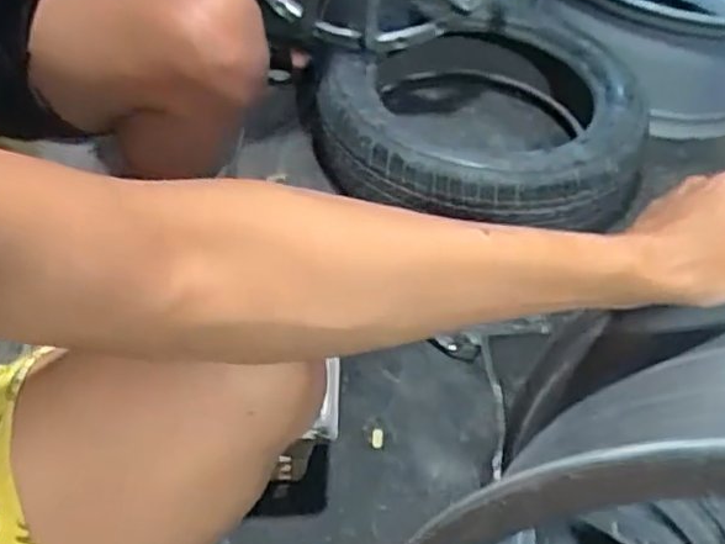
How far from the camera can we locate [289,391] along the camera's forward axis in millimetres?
378

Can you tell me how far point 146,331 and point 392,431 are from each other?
0.62 meters

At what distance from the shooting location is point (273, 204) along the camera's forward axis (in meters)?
0.35

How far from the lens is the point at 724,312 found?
0.42 metres

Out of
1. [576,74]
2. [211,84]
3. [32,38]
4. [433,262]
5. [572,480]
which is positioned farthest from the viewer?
[576,74]

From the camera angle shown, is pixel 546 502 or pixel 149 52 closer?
pixel 546 502

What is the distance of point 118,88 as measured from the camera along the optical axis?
2.306 feet

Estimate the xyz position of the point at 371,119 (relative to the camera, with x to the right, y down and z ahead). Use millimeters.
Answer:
(14, -210, 1009)

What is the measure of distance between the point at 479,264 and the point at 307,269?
85 millimetres

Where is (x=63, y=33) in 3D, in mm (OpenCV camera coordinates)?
(-288, -231, 727)

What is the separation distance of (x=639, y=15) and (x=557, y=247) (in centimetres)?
104.3

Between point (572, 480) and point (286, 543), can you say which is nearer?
point (572, 480)

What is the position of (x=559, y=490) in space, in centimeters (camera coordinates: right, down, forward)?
(7.8, 8.5, 29.8)

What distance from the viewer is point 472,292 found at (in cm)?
37.4

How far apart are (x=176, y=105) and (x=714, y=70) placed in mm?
1035

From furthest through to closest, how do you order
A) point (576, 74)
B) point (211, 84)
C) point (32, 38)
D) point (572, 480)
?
point (576, 74), point (32, 38), point (211, 84), point (572, 480)

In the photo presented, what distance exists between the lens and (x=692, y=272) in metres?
0.39

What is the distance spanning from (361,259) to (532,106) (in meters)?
1.12

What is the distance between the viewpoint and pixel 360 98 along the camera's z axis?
106.3 centimetres

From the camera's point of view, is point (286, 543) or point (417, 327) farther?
point (286, 543)

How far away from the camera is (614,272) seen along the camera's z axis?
0.39 meters

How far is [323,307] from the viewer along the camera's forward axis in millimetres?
346

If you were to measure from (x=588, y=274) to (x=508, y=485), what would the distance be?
12.8 cm
